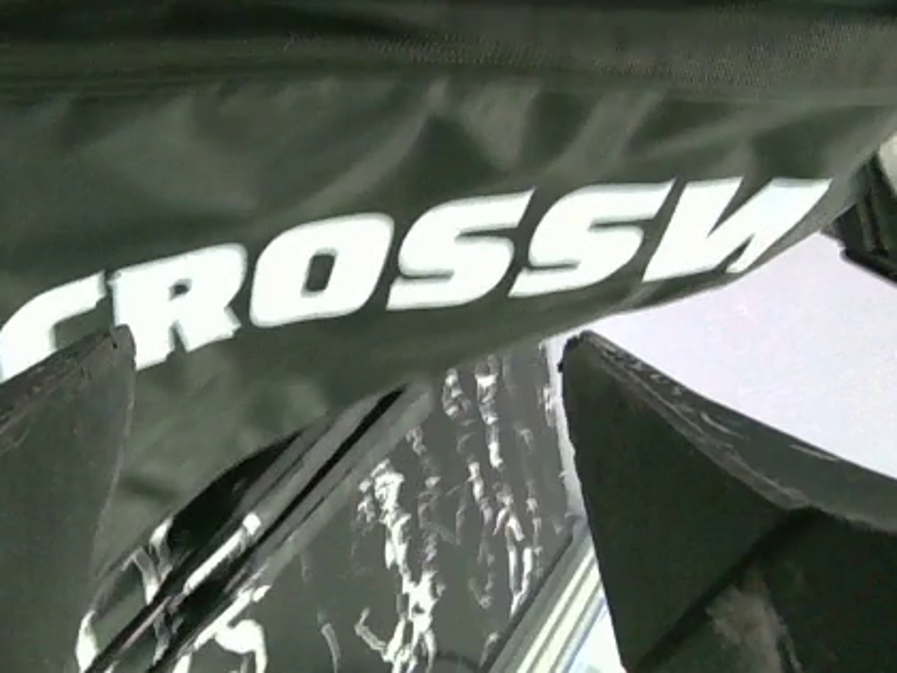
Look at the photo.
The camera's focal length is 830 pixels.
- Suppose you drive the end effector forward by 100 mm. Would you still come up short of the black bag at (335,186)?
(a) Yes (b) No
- (b)
